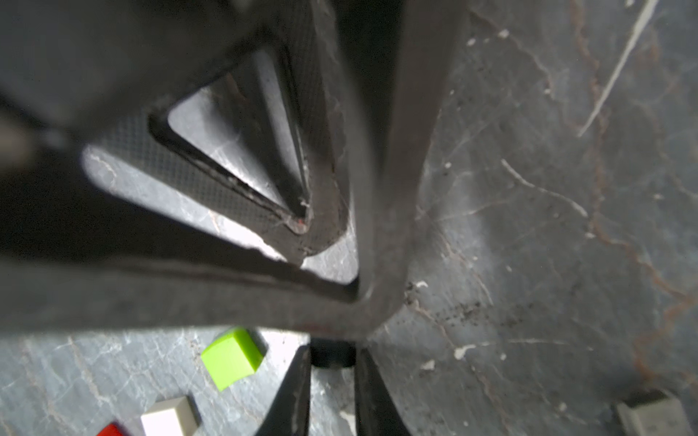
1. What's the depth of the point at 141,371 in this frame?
11.1 centimetres
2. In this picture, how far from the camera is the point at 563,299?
8.5 centimetres
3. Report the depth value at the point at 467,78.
8.1 centimetres
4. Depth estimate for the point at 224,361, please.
9.6 centimetres
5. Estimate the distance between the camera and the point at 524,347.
8.9 centimetres
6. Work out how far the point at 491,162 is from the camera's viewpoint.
8.3 centimetres
